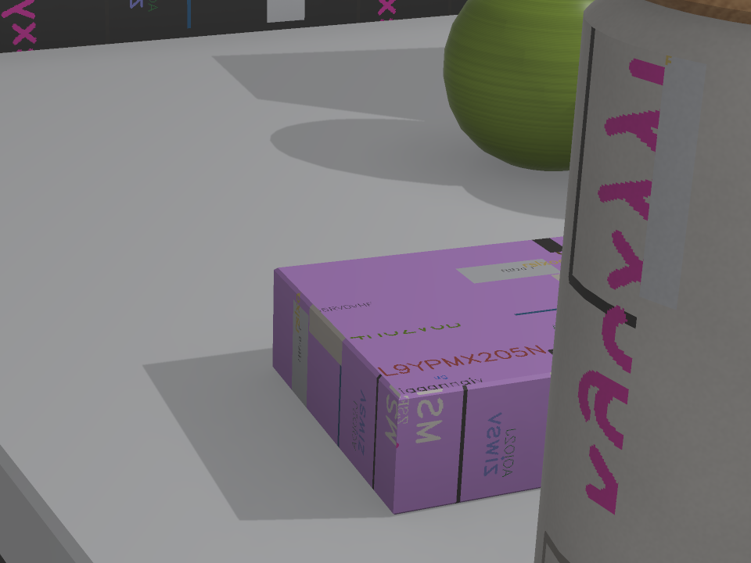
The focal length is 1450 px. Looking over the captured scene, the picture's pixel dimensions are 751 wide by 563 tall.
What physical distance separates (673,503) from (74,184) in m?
0.348

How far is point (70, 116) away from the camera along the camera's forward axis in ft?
1.970

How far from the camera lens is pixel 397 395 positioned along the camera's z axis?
11.84 inches

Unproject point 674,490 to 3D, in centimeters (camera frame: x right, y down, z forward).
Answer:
(4.3, 3.0, 20.9)

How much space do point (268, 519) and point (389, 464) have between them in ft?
0.092

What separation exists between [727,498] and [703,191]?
0.045 m

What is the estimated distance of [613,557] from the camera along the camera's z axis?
0.220 metres

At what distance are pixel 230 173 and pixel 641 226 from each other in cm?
34.6

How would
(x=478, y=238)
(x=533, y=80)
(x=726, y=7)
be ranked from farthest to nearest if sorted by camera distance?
(x=533, y=80) > (x=478, y=238) > (x=726, y=7)

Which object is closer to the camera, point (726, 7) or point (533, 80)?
point (726, 7)

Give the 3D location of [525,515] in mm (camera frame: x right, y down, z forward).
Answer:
(32, 50, 312)

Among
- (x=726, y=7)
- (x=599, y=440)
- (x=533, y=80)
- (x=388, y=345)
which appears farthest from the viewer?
(x=533, y=80)

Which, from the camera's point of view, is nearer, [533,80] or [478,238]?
[478,238]

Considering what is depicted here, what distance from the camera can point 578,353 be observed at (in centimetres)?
22.1

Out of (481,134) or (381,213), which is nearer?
(381,213)

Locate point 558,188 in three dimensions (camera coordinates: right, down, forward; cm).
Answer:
(6.7, -3.4, 53.3)

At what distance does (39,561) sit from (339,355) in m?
0.079

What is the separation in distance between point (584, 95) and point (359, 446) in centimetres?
13.2

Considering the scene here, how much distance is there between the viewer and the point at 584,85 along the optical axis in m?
0.214

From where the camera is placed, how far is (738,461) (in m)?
0.203

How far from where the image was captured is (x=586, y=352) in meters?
0.219

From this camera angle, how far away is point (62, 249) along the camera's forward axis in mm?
454

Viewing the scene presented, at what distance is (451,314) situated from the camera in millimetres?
341
